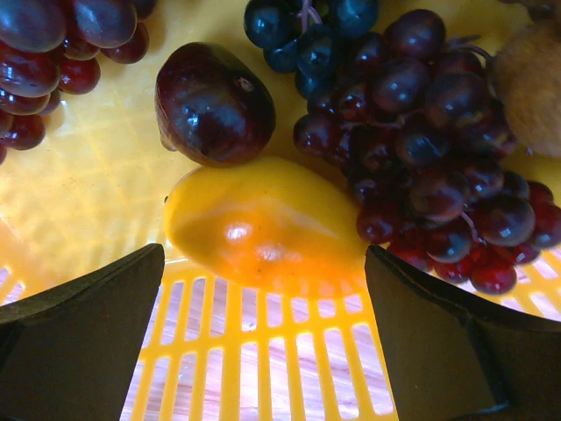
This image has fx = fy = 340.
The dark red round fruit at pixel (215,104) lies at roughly 12.3 cm from the camera.
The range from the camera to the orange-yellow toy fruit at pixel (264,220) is 14.5 cm.
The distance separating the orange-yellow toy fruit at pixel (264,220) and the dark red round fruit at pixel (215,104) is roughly 5.1 cm.
